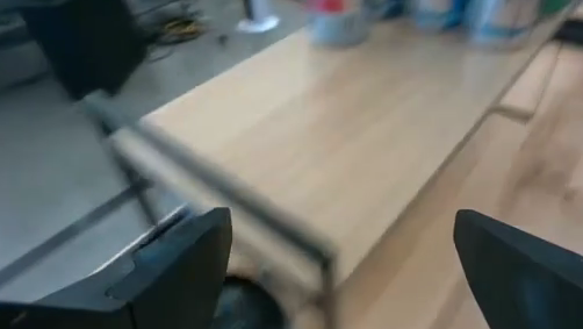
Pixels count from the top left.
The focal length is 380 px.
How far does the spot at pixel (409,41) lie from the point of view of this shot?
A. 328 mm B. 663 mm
A
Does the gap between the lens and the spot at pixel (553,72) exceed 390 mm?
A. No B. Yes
B
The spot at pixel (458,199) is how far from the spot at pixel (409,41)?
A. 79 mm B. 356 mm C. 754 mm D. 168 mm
D
